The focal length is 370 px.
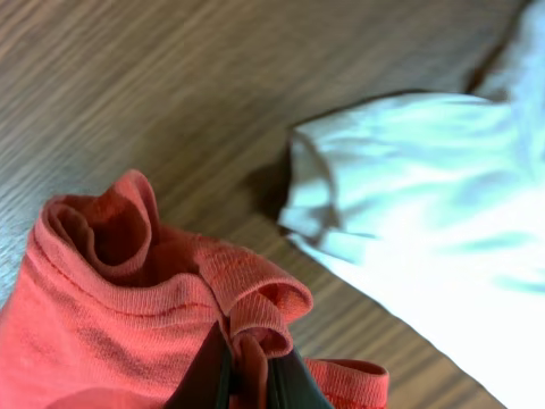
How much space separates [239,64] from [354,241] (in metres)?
0.081

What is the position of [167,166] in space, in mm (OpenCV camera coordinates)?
(-42, -15, 146)

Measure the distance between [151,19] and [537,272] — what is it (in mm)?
196

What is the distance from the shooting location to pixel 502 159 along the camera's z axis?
15.7 centimetres

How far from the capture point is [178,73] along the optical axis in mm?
137

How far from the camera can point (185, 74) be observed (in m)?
0.137

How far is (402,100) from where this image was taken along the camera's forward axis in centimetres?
14.7

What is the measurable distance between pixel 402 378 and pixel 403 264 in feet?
0.237

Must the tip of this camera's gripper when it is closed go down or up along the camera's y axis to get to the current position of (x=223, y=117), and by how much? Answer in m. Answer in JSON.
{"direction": "up", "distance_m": 0.069}

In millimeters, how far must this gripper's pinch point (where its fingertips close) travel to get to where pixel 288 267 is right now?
71

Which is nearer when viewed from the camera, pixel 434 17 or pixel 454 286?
pixel 434 17

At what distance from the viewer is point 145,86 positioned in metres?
0.136

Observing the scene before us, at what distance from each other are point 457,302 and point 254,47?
0.145 metres

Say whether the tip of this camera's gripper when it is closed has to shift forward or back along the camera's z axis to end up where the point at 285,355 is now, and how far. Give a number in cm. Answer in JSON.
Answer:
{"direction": "back", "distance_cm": 2.2}

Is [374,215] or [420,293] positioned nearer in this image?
[374,215]

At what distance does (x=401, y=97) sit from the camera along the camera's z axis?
147 millimetres

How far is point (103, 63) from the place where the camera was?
0.132 metres

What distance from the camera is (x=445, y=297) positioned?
0.569ft

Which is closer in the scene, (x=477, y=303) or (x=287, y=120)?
(x=287, y=120)

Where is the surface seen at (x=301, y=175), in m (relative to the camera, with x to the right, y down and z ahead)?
(0.011, -0.011, 0.142)

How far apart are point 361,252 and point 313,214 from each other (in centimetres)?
2.8

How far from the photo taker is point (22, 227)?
5.70 inches

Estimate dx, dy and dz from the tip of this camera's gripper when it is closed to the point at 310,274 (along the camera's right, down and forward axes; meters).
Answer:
(0.022, -0.003, 0.072)

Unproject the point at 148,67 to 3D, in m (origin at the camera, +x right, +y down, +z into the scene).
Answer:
(-0.046, -0.051, 0.135)

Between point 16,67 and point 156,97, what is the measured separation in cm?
5.1
